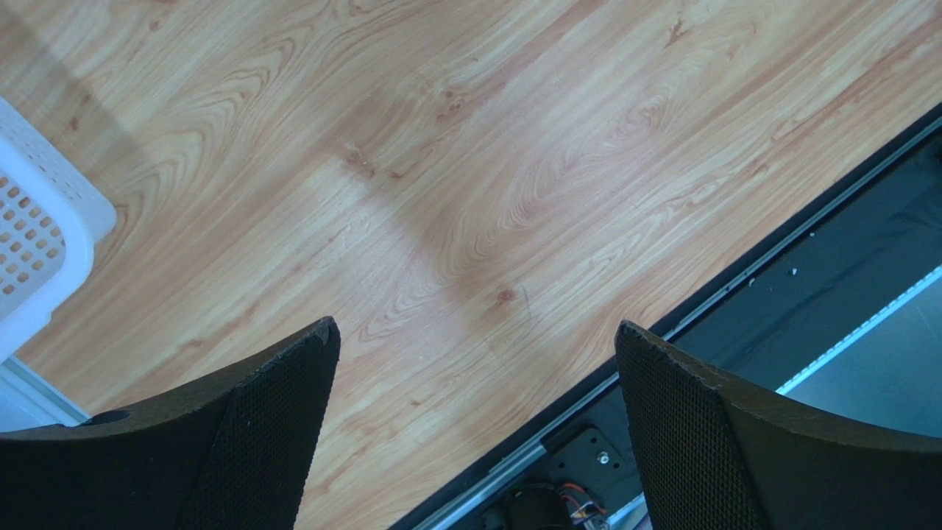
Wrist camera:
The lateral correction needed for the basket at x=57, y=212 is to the left.
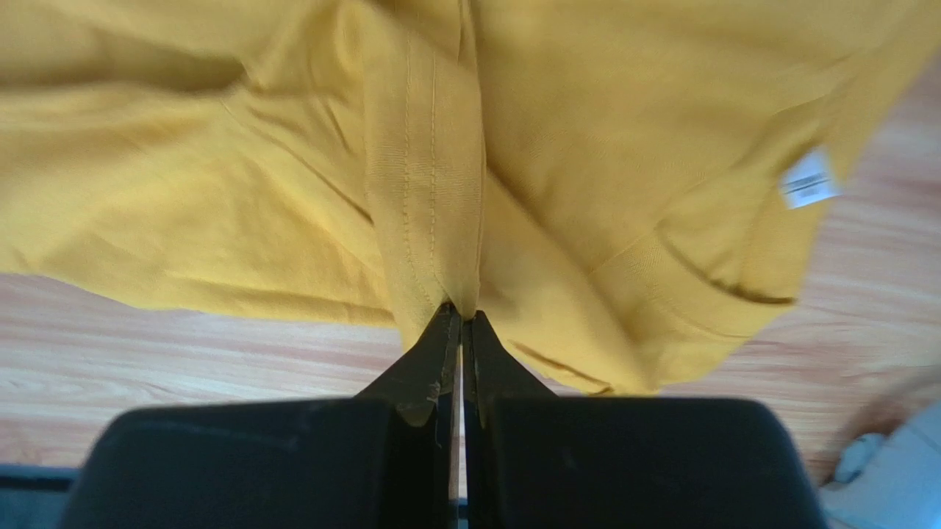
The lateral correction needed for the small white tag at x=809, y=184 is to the right.
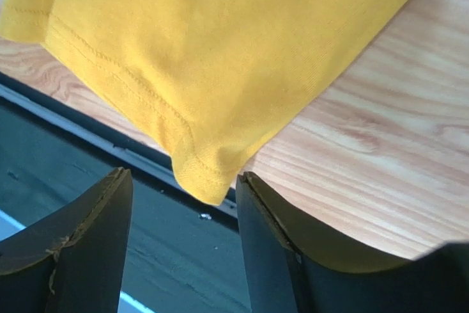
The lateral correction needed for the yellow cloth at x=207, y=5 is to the right.
